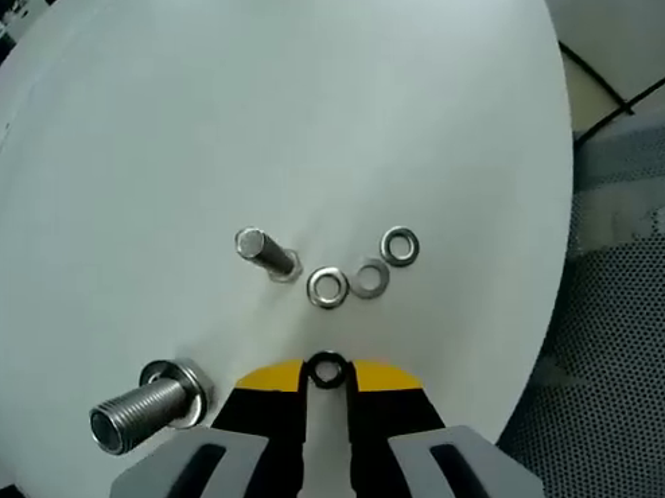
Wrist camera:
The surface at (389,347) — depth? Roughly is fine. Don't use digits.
five inches
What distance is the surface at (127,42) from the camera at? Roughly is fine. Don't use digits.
seven inches
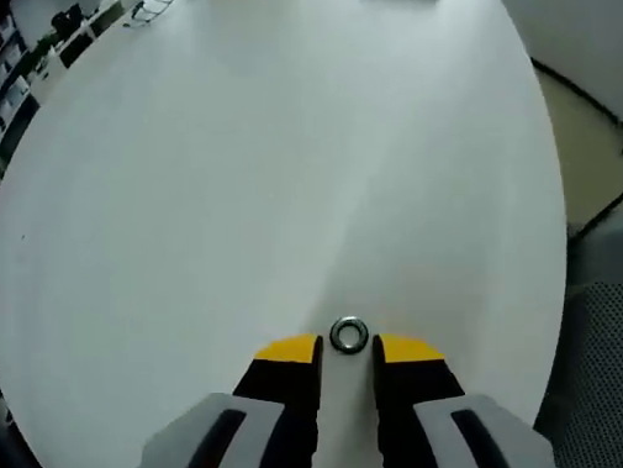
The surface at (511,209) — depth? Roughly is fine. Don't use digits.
five inches
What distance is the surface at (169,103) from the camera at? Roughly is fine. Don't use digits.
eight inches
